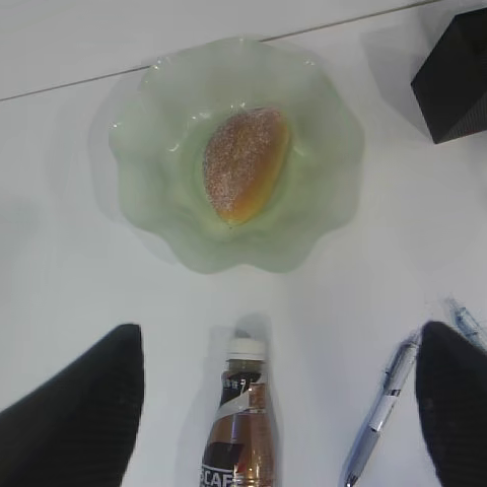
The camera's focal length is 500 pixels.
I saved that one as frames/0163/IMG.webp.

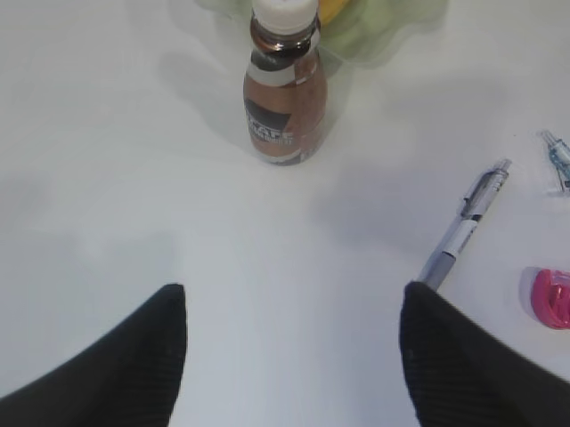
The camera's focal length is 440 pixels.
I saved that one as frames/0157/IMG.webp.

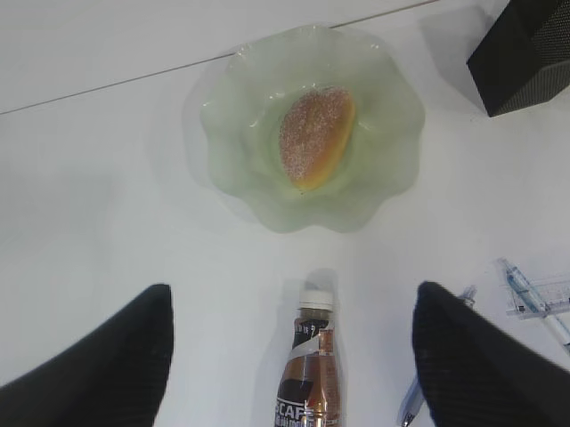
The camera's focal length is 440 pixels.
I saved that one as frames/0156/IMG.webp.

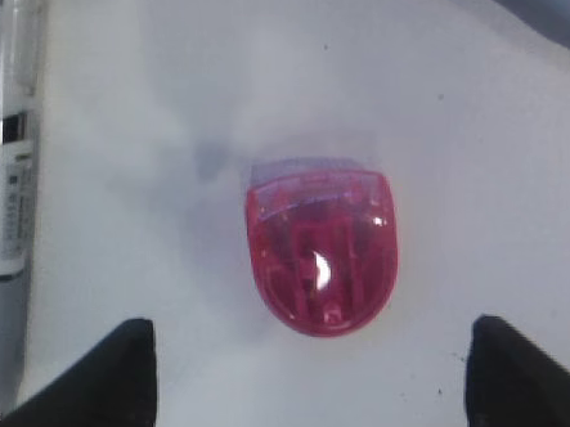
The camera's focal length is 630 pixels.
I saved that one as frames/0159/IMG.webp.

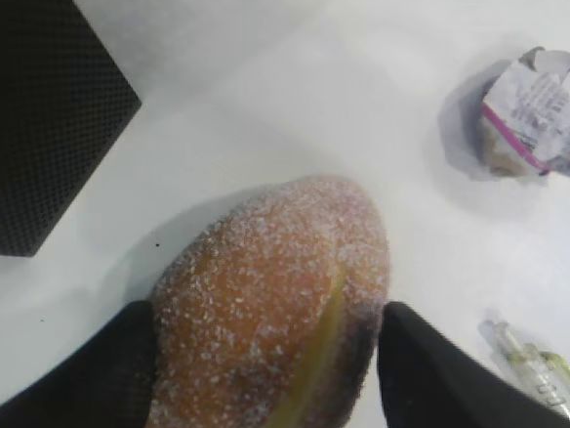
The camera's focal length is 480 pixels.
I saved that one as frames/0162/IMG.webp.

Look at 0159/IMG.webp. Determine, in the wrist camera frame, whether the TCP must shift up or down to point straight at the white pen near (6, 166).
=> up
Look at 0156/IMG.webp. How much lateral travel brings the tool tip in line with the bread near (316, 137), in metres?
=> right by 0.025
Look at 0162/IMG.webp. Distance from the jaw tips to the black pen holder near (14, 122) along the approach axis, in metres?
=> 0.023
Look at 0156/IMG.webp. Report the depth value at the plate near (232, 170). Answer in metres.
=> 0.439
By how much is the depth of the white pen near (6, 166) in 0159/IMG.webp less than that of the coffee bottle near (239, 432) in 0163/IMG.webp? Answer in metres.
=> 0.229
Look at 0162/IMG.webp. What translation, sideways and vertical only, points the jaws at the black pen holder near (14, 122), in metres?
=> left by 0.065; up by 0.050
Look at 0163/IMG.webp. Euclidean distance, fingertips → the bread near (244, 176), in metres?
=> 0.305
